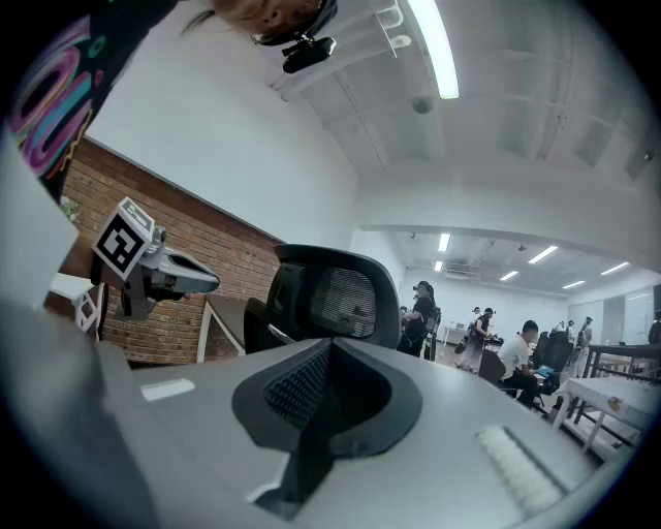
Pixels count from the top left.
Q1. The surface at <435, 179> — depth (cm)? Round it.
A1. 169

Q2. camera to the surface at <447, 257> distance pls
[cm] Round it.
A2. 417

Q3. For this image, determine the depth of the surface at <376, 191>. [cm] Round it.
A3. 219

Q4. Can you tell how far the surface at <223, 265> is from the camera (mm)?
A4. 1169

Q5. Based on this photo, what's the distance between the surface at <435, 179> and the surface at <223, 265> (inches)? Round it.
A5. 102

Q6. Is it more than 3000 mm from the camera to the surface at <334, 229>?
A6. No

